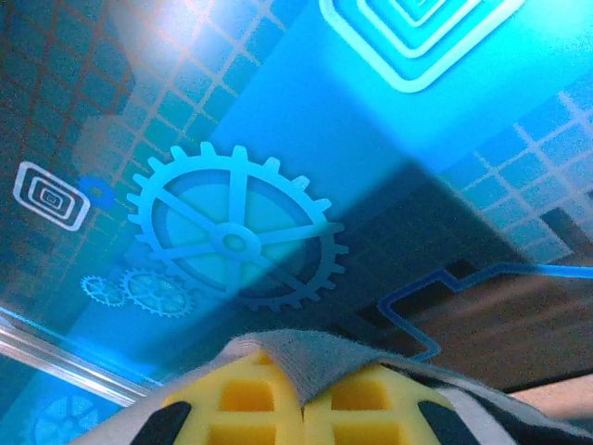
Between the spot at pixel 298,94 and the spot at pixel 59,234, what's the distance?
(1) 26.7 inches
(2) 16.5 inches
(2)
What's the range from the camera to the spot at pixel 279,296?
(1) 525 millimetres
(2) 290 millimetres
(1)
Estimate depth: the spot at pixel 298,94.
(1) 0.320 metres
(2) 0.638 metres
(1)
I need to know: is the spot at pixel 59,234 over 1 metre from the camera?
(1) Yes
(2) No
(2)
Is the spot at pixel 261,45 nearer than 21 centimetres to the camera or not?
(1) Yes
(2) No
(2)
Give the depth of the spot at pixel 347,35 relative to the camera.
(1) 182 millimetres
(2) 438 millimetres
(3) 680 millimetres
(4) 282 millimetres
(4)
